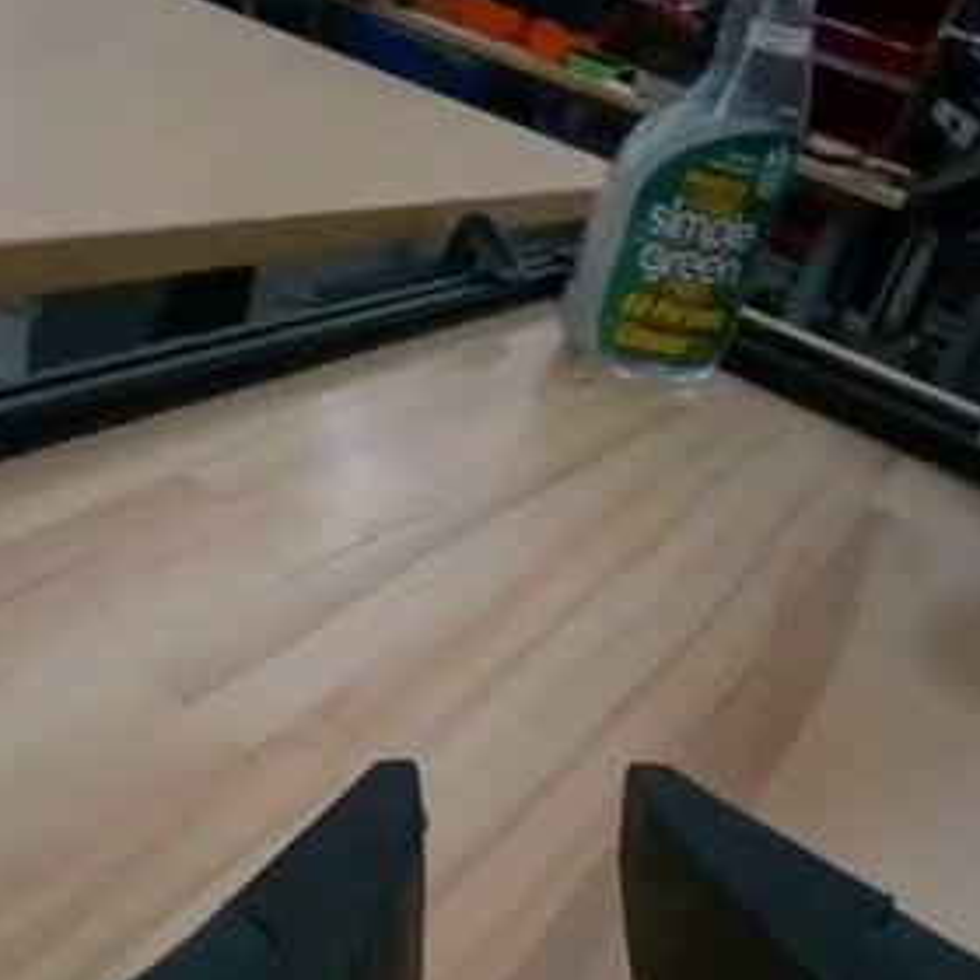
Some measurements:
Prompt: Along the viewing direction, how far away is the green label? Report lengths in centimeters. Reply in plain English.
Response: I'd say 62.4 centimetres.

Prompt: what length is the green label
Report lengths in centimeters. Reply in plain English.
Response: About 12.6 centimetres, I think.

